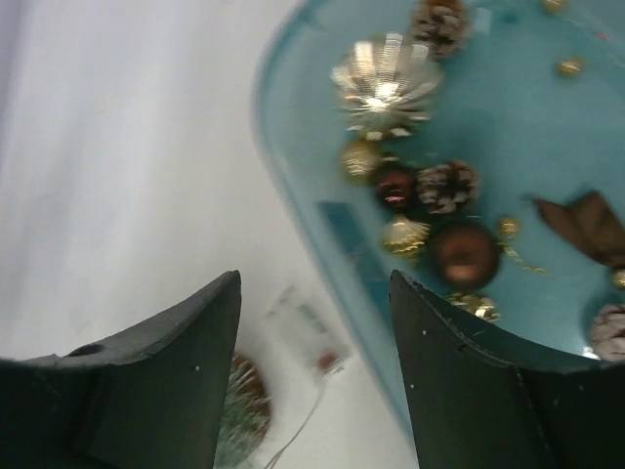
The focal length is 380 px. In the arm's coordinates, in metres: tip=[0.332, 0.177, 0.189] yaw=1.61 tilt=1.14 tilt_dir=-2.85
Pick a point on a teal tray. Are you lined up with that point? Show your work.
Teal tray: at (541, 134)
Going straight down, the gripper lands at: (420, 294)
Gap right in the picture ≈ 0.090 m
Gap up in the picture ≈ 0.106 m
Picture right, in the arm's axes = (cos(yaw), sin(yaw)) = (cos(1.61), sin(1.61)) = (-0.039, 0.999)
Picture up, in the arm's axes = (-sin(yaw), cos(yaw)) = (-0.999, -0.039)
Move = gap right · picture right + gap up · picture up = 0.090 · (-0.039, 0.999) + 0.106 · (-0.999, -0.039) = (-0.109, 0.086) m
New position = tip + move = (0.332, 0.177) + (-0.109, 0.086) = (0.223, 0.263) m
Length of the move = √((-0.109)² + 0.086²) = 0.139 m
Lined up (within 0.02 m)? 0.139 ≥ 0.02, so no
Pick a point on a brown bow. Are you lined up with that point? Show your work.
Brown bow: at (587, 222)
Going straight down, the gripper lands at: (420, 294)
Gap right in the picture ≈ 0.109 m
Gap up in the picture ≈ 0.041 m
Picture right, in the arm's axes = (cos(yaw), sin(yaw)) = (cos(1.61), sin(1.61)) = (-0.039, 0.999)
Picture up, in the arm's axes = (-sin(yaw), cos(yaw)) = (-0.999, -0.039)
Move = gap right · picture right + gap up · picture up = 0.109 · (-0.039, 0.999) + 0.041 · (-0.999, -0.039) = (-0.045, 0.107) m
New position = tip + move = (0.332, 0.177) + (-0.045, 0.107) = (0.287, 0.284) m
Length of the move = √((-0.045)² + 0.107²) = 0.116 m
Lined up (within 0.02 m)? 0.116 ≥ 0.02, so no
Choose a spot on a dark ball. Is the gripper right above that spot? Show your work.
Dark ball: at (465, 251)
Going straight down, the gripper lands at: (420, 294)
Gap right in the picture ≈ 0.039 m
Gap up in the picture ≈ 0.024 m
Picture right, in the arm's axes = (cos(yaw), sin(yaw)) = (cos(1.61), sin(1.61)) = (-0.039, 0.999)
Picture up, in the arm's axes = (-sin(yaw), cos(yaw)) = (-0.999, -0.039)
Move = gap right · picture right + gap up · picture up = 0.039 · (-0.039, 0.999) + 0.024 · (-0.999, -0.039) = (-0.025, 0.038) m
New position = tip + move = (0.332, 0.177) + (-0.025, 0.038) = (0.307, 0.215) m
Length of the move = √((-0.025)² + 0.038²) = 0.045 m
Lined up (within 0.02 m)? 0.045 ≥ 0.02, so no
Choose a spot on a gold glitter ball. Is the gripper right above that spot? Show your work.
Gold glitter ball: at (571, 67)
Going straight down, the gripper lands at: (420, 294)
Gap right in the picture ≈ 0.112 m
Gap up in the picture ≈ 0.146 m
Picture right, in the arm's axes = (cos(yaw), sin(yaw)) = (cos(1.61), sin(1.61)) = (-0.039, 0.999)
Picture up, in the arm's axes = (-sin(yaw), cos(yaw)) = (-0.999, -0.039)
Move = gap right · picture right + gap up · picture up = 0.112 · (-0.039, 0.999) + 0.146 · (-0.999, -0.039) = (-0.150, 0.106) m
New position = tip + move = (0.332, 0.177) + (-0.150, 0.106) = (0.182, 0.283) m
Length of the move = √((-0.150)² + 0.106²) = 0.184 m
Lined up (within 0.02 m)? 0.184 ≥ 0.02, so no
